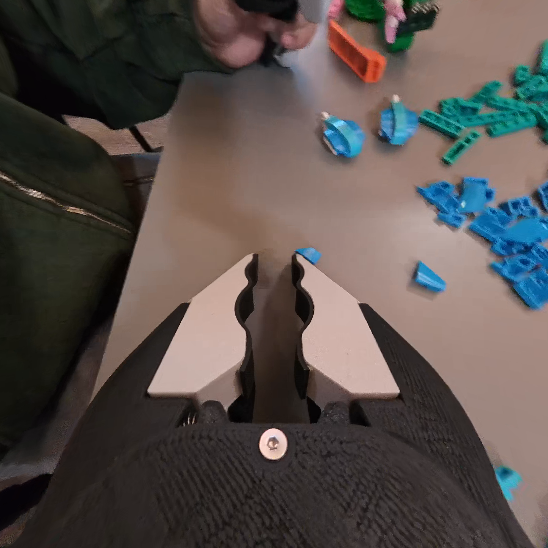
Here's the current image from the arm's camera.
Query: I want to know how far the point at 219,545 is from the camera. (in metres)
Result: I'd say 0.037 metres.
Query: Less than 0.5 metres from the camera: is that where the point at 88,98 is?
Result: yes
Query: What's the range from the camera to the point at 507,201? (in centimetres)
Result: Maybe 15.1 centimetres.
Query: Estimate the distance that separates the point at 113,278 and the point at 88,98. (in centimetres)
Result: About 22.3 centimetres, straight-line.
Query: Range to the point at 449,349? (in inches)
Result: Depth: 5.2 inches.
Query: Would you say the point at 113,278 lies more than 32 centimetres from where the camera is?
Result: no
